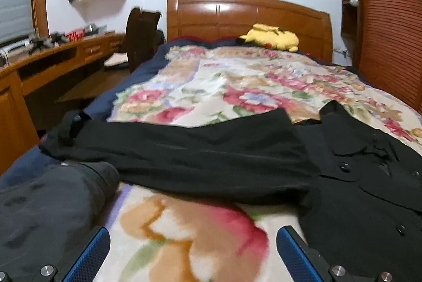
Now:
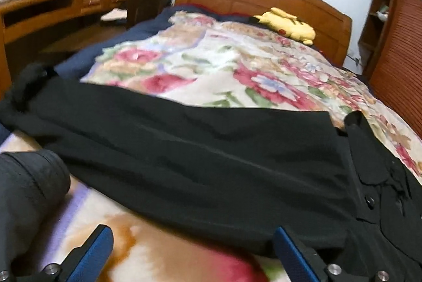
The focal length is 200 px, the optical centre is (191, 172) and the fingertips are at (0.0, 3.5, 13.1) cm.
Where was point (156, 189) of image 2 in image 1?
[174, 176]
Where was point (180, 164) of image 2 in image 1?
[187, 161]
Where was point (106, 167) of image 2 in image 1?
[140, 170]
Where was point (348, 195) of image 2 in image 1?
[306, 159]
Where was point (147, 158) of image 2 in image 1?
[166, 161]
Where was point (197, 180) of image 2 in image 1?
[199, 168]
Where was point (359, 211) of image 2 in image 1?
[324, 171]
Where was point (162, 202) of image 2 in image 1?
[178, 183]
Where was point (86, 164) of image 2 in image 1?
[126, 171]
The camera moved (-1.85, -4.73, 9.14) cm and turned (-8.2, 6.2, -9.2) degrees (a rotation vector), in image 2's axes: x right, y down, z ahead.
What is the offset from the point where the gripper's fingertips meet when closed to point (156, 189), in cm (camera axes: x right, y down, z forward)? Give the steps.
Same point in image 1: (174, 176)
Lens distortion: small
Without the rotation = (174, 176) rotated by (8.2, -6.2, 9.2) degrees = (154, 143)
Shift in y = 143 − 189 = -46 px
Pixels from centre = 143 − 172 = -29 px
Depth = (focal length × move down − pixels from centre × move ahead) ÷ shift = (200 × (-4.73) − (-29) × 9.14) ÷ (-46) = (-946 − (-265.06)) ÷ (-46) = -680.94 ÷ (-46) = 14.8 cm
Right of the camera = (x − centre x) × depth ÷ focal length = (156 − 191) × 14.8 ÷ 200 = -2.6 cm
Down from the camera = (y − centre y) × depth ÷ focal length = (189 − 172) × 14.8 ÷ 200 = 1.3 cm
Offset = (right, down, depth) − fingertips = (-2.6, 1.3, 14.8) − (0.0, 3.5, 13.1) = (-2.6, -2.2, 1.7) cm
Between the fingers? no
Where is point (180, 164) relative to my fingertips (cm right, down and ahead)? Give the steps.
Same point in image 1: (187, 161)
Lens distortion: small
Without the rotation = (187, 161) rotated by (8.2, -6.2, 9.2) degrees = (169, 129)
Shift in y = 129 − 164 = -35 px
Pixels from centre = 129 − 172 = -43 px
Depth = (focal length × move down − pixels from centre × move ahead) ÷ shift = (200 × (-4.73) − (-43) × 9.14) ÷ (-35) = (-946 − (-393.02)) ÷ (-35) = -552.98 ÷ (-35) = 15.8 cm
Right of the camera = (x − centre x) × depth ÷ focal length = (180 − 191) × 15.8 ÷ 200 = -0.9 cm
Down from the camera = (y − centre y) × depth ÷ focal length = (164 − 172) × 15.8 ÷ 200 = -0.6 cm
Offset = (right, down, depth) − fingertips = (-0.9, -0.6, 15.8) − (0.0, 3.5, 13.1) = (-0.9, -4.1, 2.7) cm
Between the fingers? no
